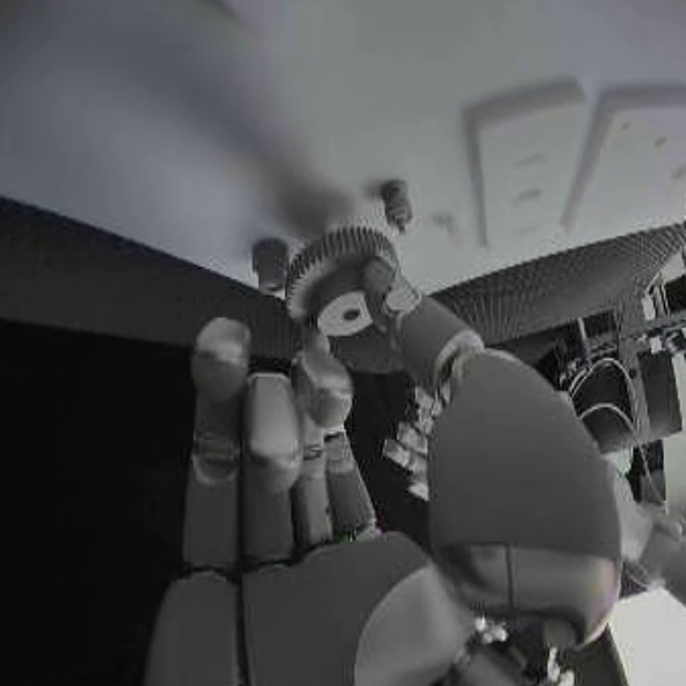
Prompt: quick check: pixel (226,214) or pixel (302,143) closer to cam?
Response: Pixel (302,143)

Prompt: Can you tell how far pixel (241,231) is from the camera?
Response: ~15 centimeters

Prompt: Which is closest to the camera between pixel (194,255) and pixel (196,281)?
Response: Pixel (194,255)

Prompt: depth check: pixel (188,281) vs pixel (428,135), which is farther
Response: Pixel (188,281)

